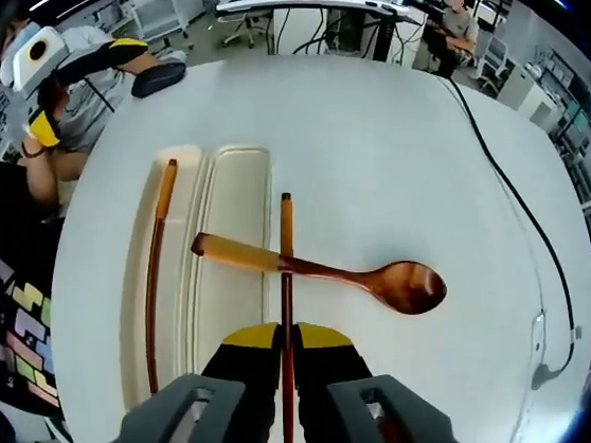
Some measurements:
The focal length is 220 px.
What depth would a depth sensor at the camera report for point (386, 281) in cm? -> 14.4 centimetres.
Identify whichever of point (447, 95) and the chopstick located at (285, 277) lies farther from the camera. -> Point (447, 95).
what is distance of the case located at (236, 181) to the camera
(in cm) -> 18.2 centimetres.
What's the as-the-crow-flies distance from the chopstick located at (285, 277) to point (317, 140) in cm? -> 13.3 centimetres.
Report the depth value at the spoon located at (371, 280). (in cm) -> 14.4 centimetres.
Can you tell how far the white table located at (376, 149) is from the camera in cm? -> 20.2 centimetres.
distance from the spoon located at (371, 280) to point (107, 158) in cm? -> 31.7 centimetres.
When you look at this picture and think about how far things are from the camera, which would you say is nearer, point (285, 56) or point (317, 140)? -> Point (317, 140).
